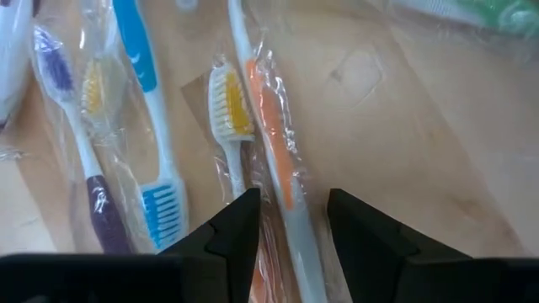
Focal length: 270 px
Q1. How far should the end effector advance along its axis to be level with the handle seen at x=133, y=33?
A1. About 1.2 cm

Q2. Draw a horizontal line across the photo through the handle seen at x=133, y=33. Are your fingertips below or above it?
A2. Below

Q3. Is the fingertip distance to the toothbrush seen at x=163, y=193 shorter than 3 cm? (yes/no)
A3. No

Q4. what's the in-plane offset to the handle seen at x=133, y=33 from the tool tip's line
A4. Left 6.0 cm / up 6.2 cm

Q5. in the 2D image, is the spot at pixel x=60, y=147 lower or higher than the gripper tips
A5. Higher

